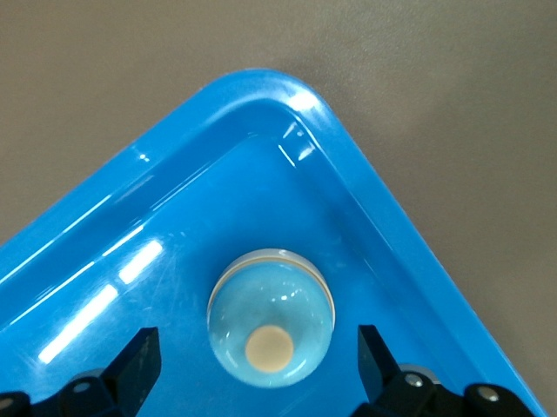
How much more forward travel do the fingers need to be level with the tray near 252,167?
About 15 millimetres.
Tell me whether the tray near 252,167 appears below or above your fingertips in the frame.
Above.
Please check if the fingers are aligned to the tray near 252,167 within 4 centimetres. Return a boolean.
False
